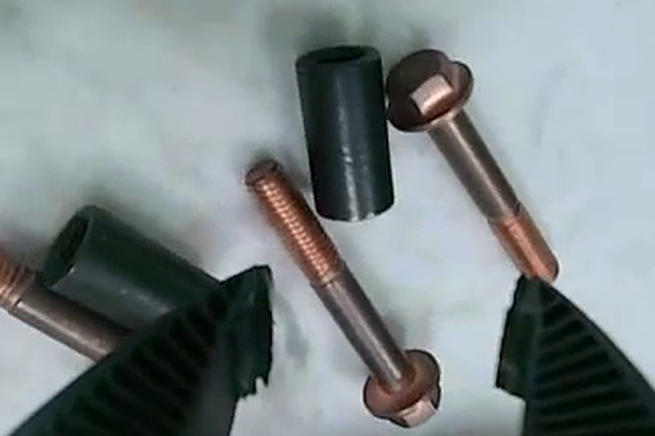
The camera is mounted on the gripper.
depth of the black sleeve	15.6 centimetres.
physical length of the black sleeve	3.6 centimetres.
the black sleeve width	1.7 centimetres.
